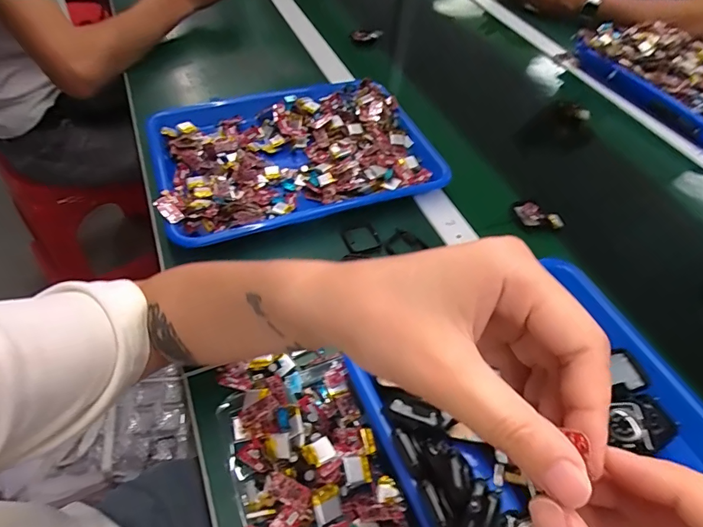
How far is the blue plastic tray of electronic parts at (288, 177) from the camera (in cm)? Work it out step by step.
Endpoints: (154, 204), (430, 142)
True size ≈ 35.9 cm
Apparent size = sqrt((430 - 154)^2 + (204 - 142)^2) = 283 px
Focal length ≈ 430 px
Distance from the camera = focal length * true size / apparent size = 430 * 35.9 / 283 = 54.5 cm
